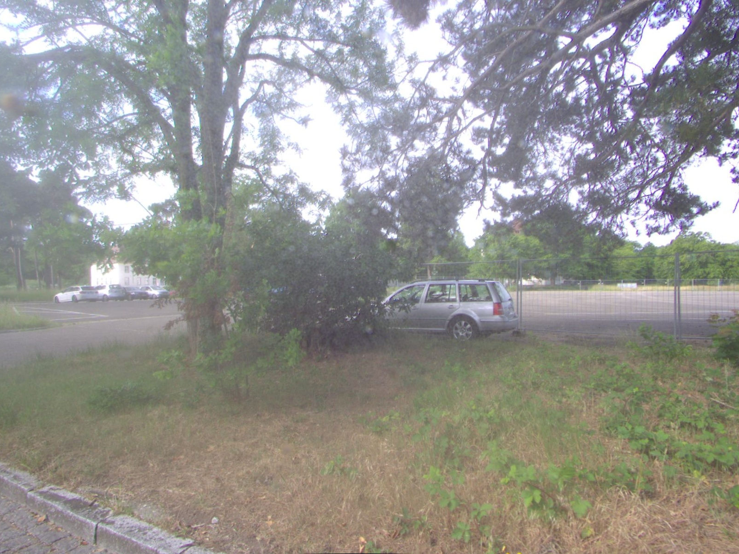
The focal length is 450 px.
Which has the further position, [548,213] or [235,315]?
[548,213]

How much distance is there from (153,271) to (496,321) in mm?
7876

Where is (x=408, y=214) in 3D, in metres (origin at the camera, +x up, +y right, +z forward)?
(1.05, 0.69, 8.01)

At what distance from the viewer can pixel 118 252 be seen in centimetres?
431

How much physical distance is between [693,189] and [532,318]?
8824 millimetres

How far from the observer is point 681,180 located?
10.6 meters

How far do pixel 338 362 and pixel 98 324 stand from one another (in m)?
13.2

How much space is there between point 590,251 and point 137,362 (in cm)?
1013

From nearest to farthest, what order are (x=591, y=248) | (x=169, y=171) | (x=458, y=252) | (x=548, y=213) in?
(x=169, y=171) → (x=458, y=252) → (x=591, y=248) → (x=548, y=213)

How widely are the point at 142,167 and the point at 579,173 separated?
929 cm

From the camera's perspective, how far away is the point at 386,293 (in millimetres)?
7190

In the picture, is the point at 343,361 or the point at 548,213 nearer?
the point at 343,361

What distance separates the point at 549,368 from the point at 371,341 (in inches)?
147

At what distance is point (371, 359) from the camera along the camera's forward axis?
7.68m

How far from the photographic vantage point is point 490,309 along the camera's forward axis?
10183 millimetres

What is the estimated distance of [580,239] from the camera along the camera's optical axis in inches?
436

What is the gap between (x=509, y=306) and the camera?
34.4ft

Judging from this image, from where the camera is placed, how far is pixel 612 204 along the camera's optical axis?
1081 centimetres

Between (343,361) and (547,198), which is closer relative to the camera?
(343,361)

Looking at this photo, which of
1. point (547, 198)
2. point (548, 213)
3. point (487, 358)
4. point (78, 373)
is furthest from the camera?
point (548, 213)

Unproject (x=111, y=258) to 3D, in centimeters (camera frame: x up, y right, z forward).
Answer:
(17, -245, 424)

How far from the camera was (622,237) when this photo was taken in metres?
12.0

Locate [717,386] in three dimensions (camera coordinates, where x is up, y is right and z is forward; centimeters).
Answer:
(-120, 396, 528)
